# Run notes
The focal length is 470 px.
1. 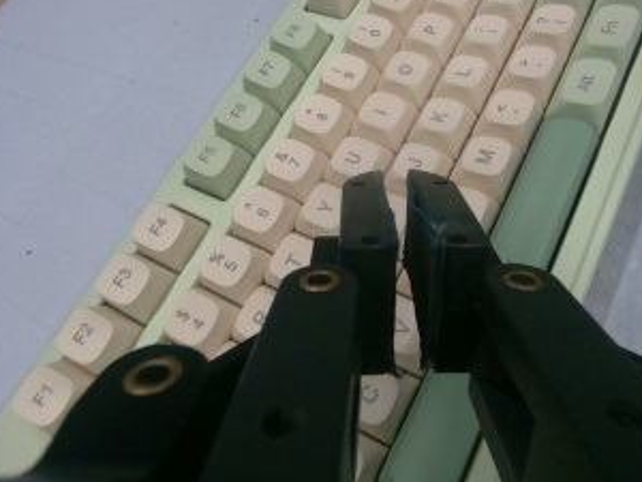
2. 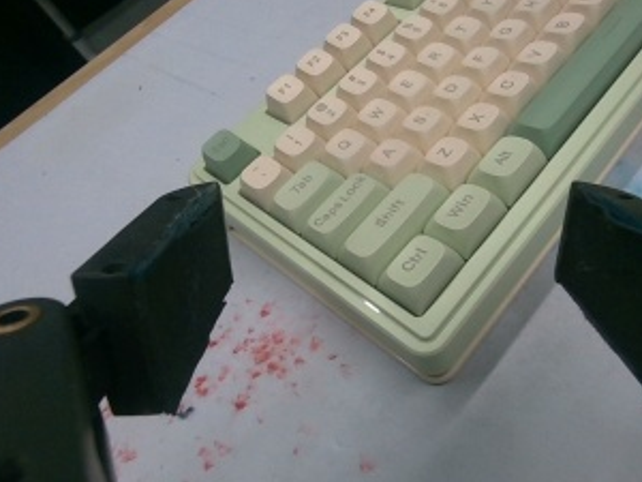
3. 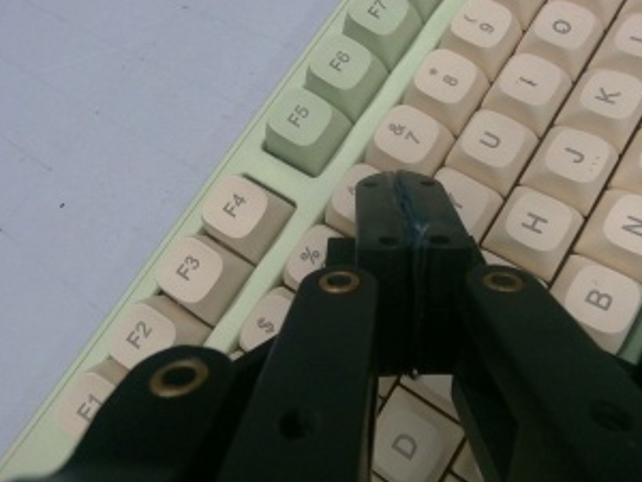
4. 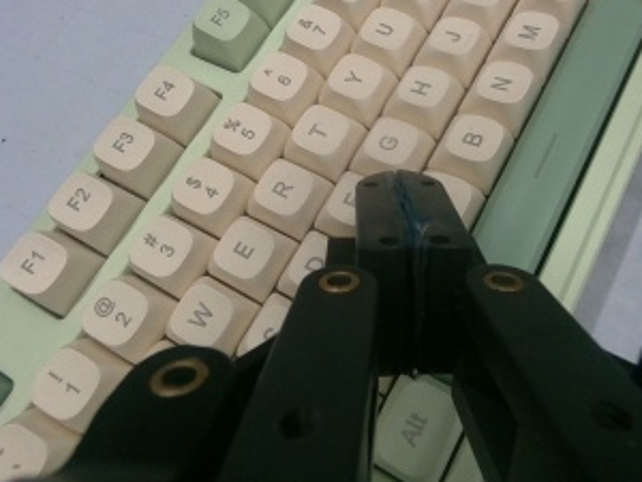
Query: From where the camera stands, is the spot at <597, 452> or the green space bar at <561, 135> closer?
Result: The spot at <597, 452> is closer to the camera.
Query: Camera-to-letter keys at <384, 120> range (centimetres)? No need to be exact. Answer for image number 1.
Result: Roughly 15 centimetres.
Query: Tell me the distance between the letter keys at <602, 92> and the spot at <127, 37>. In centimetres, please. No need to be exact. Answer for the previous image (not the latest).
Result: They're about 20 centimetres apart.
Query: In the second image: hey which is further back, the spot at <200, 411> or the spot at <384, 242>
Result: The farther one is the spot at <200, 411>.
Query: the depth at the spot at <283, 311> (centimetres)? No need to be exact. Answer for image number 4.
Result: Looks like 11 centimetres.
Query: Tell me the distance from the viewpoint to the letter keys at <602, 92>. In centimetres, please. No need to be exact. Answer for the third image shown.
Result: It's 11 centimetres away.
